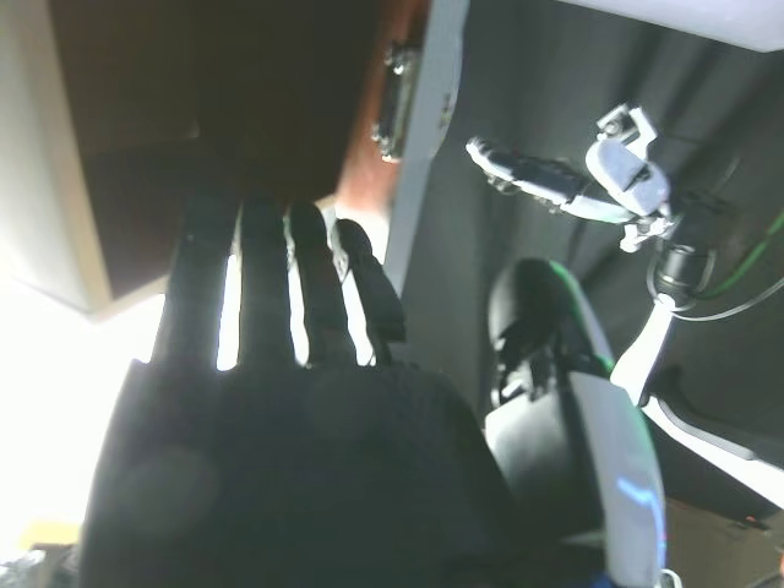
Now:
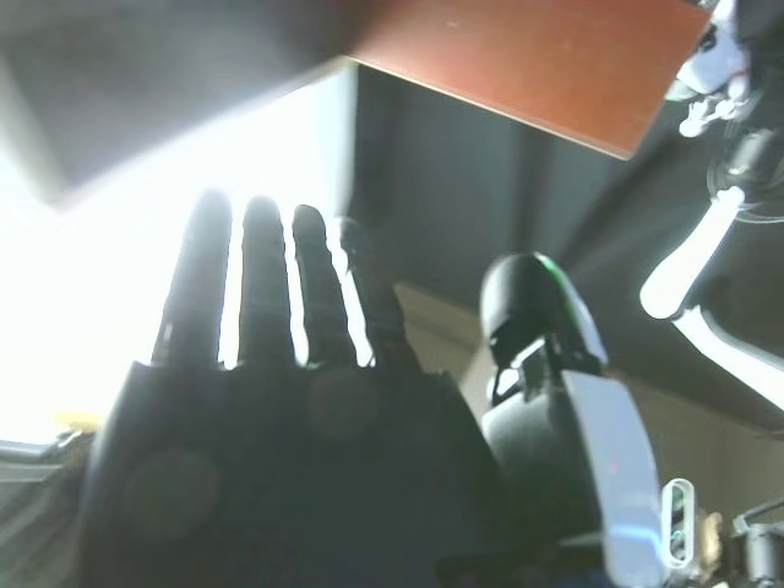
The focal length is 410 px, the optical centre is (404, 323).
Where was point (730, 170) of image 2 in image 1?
[665, 278]
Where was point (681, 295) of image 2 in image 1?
[641, 385]
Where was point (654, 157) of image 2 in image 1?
[598, 268]
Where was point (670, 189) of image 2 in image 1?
[615, 294]
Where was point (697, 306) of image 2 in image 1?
[654, 398]
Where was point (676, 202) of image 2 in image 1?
[622, 306]
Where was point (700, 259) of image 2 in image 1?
[651, 353]
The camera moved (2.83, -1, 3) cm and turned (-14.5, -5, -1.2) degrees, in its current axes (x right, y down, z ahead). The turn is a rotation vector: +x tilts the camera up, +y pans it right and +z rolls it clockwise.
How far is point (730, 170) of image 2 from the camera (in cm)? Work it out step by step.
Same point in image 1: (665, 278)
Lens distortion: too large to triangulate
Depth ≈ 43.0 cm
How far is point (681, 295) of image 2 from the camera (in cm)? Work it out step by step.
Same point in image 1: (641, 385)
Lens distortion: small
With the camera's turn undone = (641, 385) rotated by (14.5, 5, 1.2) degrees = (689, 287)
Parallax in x = 689 - 681 = 8 px, too small to triangulate
Depth ≈ 58.0 cm
